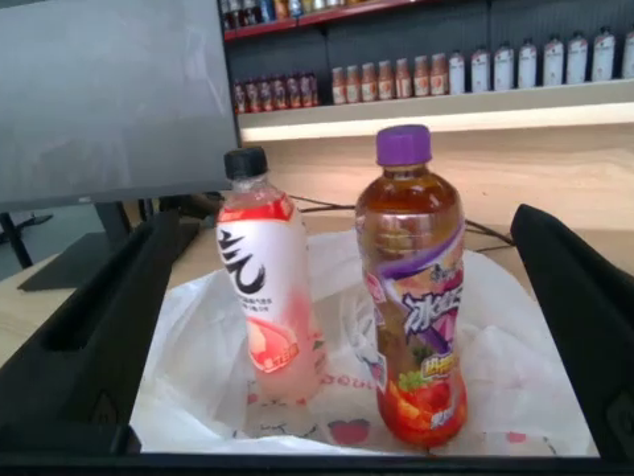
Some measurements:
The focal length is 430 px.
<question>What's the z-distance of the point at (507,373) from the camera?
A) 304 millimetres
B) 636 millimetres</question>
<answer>A</answer>
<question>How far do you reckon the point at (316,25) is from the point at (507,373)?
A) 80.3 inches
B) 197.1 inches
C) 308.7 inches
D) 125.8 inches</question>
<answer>A</answer>
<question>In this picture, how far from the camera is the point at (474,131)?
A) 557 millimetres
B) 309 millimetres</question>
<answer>A</answer>
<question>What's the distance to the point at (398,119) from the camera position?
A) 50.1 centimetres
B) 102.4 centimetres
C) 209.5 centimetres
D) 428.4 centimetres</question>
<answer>A</answer>
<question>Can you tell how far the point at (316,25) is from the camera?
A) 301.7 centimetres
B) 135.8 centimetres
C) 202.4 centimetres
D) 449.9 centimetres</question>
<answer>C</answer>
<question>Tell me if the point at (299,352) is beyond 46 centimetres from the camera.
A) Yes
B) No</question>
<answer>B</answer>
